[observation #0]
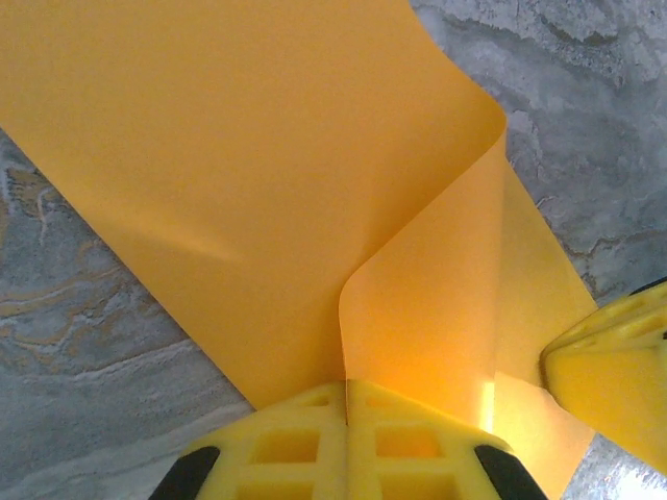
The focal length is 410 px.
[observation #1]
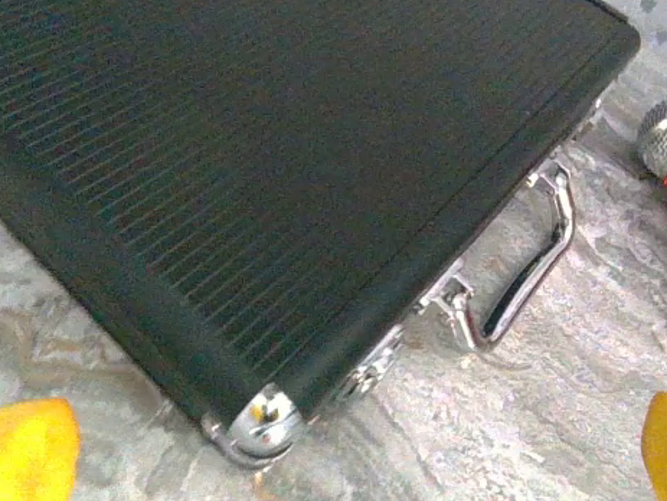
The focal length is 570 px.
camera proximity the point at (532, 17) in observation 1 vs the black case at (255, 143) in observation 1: the black case at (255, 143) in observation 1
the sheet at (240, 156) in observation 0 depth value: 0.090 metres
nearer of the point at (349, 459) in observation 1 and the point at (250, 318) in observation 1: the point at (250, 318) in observation 1
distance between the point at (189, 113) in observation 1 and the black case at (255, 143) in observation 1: 0.027 metres
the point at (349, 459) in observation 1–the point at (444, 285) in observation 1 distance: 0.077 metres
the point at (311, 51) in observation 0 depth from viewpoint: 0.098 metres
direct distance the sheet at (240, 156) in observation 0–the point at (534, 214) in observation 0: 0.090 metres
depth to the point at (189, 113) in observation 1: 0.204 metres
